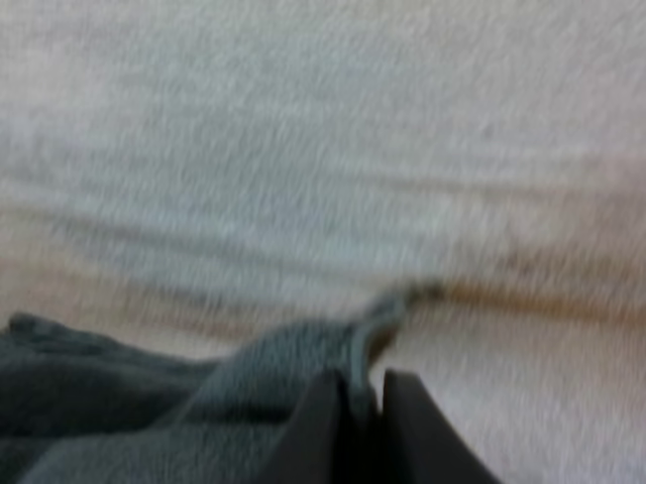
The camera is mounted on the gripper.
Q1. Verify: the point at [627, 178] has smaller depth from the camera than the point at [313, 178]. Reply YES or NO.
A1. YES

Q2. From the camera's point of view, is the point at [499, 118] or the point at [18, 225] farther away?
A2. the point at [18, 225]

Q3. how far away is the point at [322, 56] from the camera in this shot
No need to be exact. Say it as you would aloud.
A3. forty-five centimetres

Q4. I'd like the distance from the camera to the point at [471, 276]. No need to be exact. Say it as you would aloud.
A4. forty-two centimetres

Q5. Looking at this photo, what's the depth of the point at [431, 348]? No need to be exact. Say it as you would aloud.
A5. forty-three centimetres

Q6. What is the direct line distance between the point at [627, 178] and the point at [322, 56]? No need to be exact. Say it as you would aloud.
A6. twenty-two centimetres

Q7. Any idea how far the point at [431, 348] is from the point at [313, 178]? No need to be exact. Say it as you would aloud.
A7. fifteen centimetres

